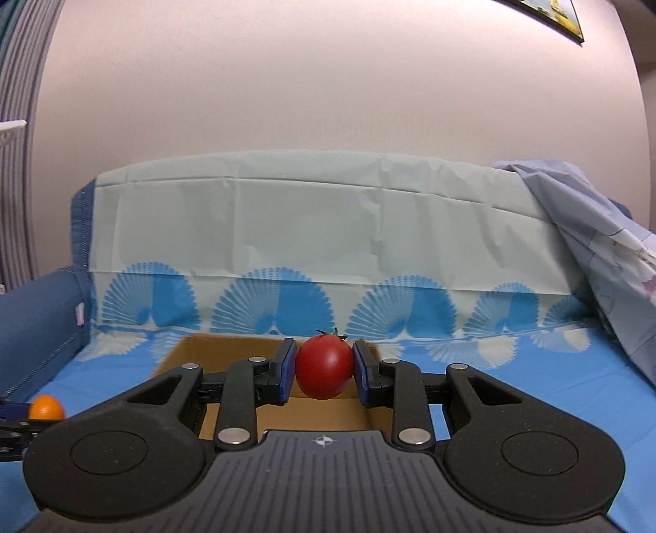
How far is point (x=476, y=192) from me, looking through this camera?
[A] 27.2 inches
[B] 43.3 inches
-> A
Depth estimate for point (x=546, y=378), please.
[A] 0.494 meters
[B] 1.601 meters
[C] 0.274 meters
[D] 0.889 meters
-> A
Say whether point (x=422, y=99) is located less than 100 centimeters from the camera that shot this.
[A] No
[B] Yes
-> B
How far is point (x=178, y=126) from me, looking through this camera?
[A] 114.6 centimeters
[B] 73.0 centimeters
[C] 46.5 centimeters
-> B
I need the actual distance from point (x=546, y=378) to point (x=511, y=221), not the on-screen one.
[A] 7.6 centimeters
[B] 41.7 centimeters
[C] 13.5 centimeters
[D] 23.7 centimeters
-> B
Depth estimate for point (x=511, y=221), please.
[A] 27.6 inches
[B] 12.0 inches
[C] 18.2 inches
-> A
